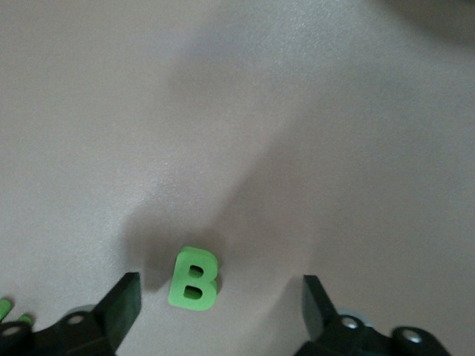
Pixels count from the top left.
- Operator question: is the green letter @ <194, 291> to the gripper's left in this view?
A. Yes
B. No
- A
